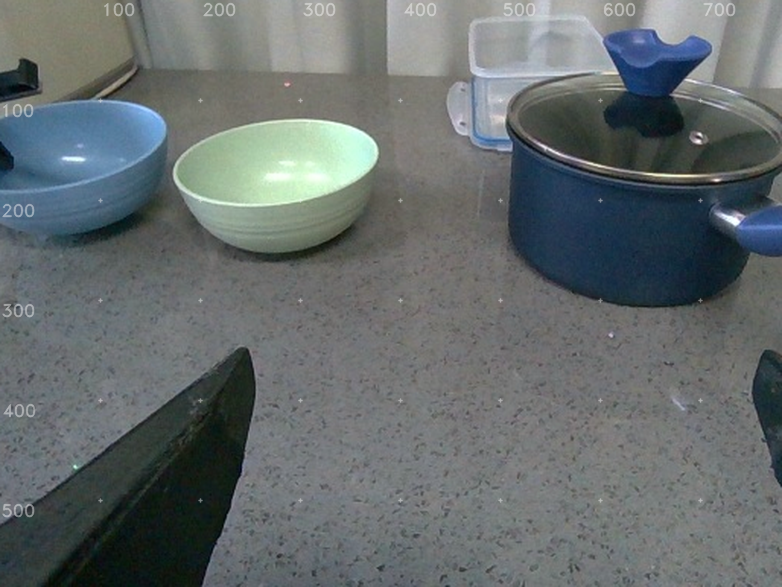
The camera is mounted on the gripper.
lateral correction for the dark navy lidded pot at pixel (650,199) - right
